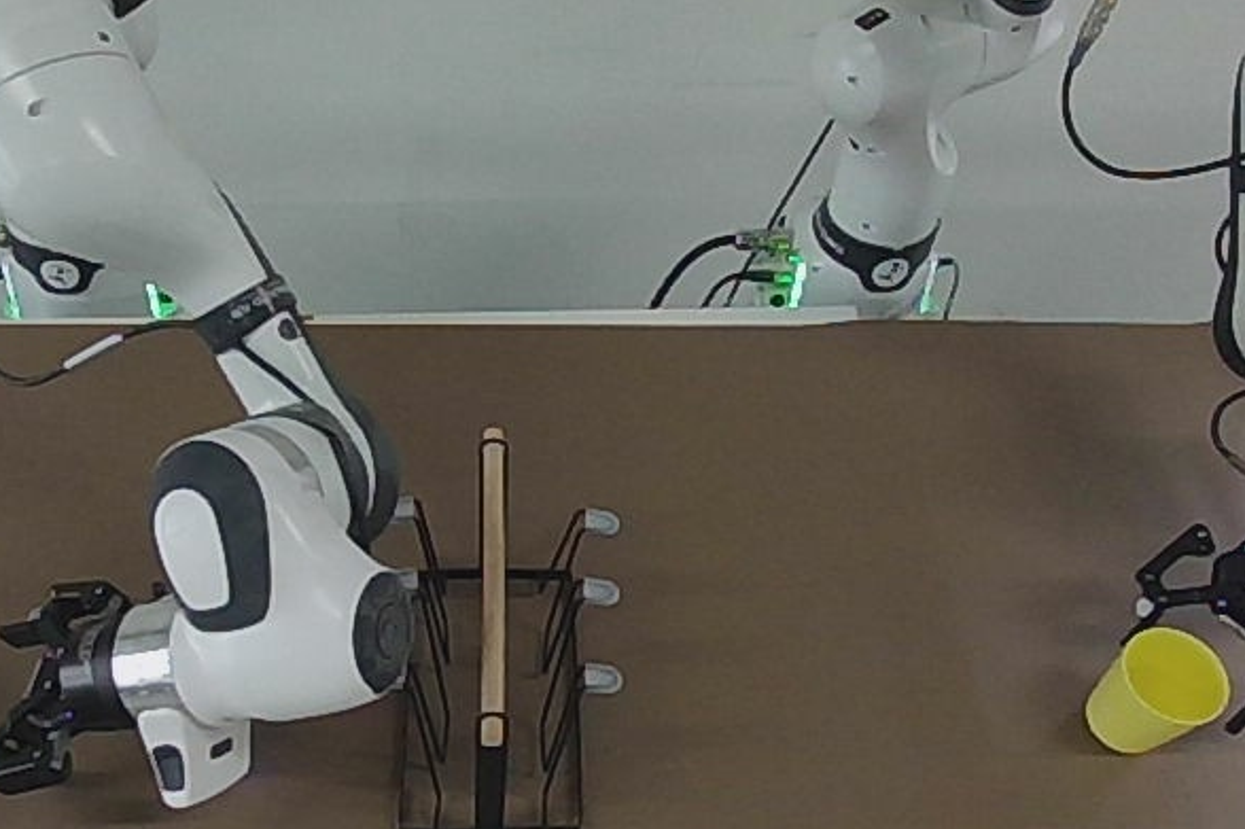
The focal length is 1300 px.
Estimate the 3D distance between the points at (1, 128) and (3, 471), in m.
0.475
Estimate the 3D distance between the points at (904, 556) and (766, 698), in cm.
19.1
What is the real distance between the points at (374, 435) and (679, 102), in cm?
115.9
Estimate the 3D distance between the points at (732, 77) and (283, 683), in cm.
133.3
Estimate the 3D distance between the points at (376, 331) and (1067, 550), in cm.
64.7
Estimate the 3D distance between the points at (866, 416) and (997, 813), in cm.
39.2
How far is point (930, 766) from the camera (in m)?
0.979
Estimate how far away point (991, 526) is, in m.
1.108
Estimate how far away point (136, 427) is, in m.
1.165
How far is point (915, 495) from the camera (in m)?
1.132
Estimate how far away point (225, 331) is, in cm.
82.3
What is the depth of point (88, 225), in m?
0.739
